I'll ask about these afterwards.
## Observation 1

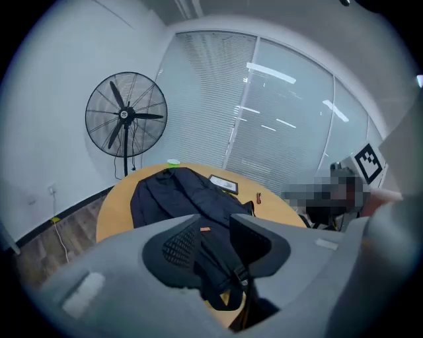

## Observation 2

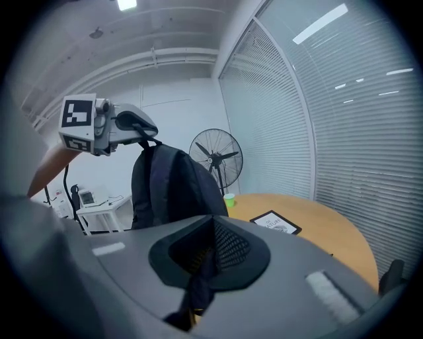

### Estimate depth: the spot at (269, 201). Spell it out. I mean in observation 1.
twenty-three inches

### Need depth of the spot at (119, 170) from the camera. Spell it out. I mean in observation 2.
fifty-one inches

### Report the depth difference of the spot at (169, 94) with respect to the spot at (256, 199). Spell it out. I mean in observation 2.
twenty-nine inches

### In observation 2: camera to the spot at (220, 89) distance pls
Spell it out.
fifty-four inches

